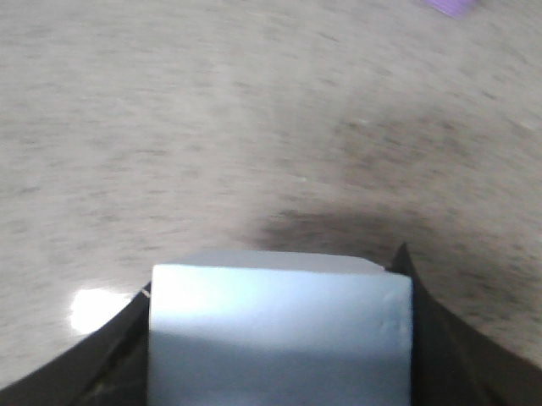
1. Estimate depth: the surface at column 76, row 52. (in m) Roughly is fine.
Around 0.22 m
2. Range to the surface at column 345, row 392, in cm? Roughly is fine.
Around 10 cm
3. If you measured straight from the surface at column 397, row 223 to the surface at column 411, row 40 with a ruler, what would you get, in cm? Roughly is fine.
Around 9 cm
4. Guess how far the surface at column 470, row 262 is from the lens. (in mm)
Around 192 mm
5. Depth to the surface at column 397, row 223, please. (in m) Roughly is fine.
Around 0.20 m
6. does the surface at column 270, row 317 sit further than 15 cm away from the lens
Nope
